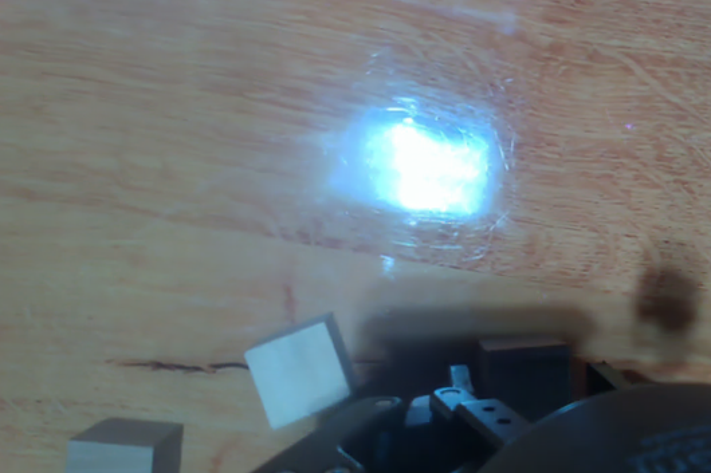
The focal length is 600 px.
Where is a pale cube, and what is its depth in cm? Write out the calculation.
Pixel: (301, 374)
Endpoints: (285, 330), (318, 410)
Span in the image = sqrt((318 - 285)^2 + (410 - 330)^2) = 87 px
Real span: about 3.1 cm
Depth = focal length * real span / span in the image = 600 * 3.1 / 87 = 21.4 cm
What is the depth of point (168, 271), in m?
0.24
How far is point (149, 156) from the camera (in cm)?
24.3
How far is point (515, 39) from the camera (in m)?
0.25
